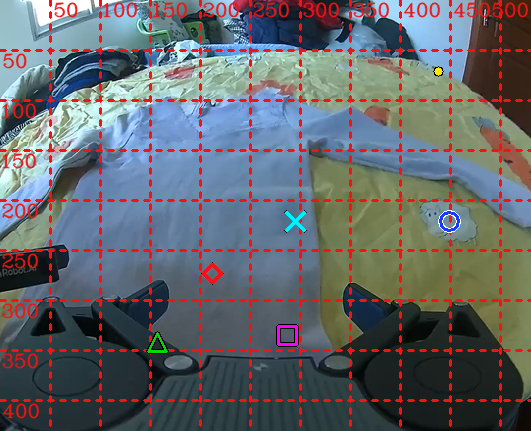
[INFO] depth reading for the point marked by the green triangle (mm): 61
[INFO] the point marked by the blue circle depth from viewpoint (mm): 232
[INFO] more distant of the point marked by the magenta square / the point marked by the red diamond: point marked by the red diamond
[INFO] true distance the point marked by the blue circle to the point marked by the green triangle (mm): 278
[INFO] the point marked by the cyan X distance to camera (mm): 237
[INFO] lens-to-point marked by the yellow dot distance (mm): 634
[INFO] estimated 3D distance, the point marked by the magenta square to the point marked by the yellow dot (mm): 879
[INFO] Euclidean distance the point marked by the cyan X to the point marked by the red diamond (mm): 85
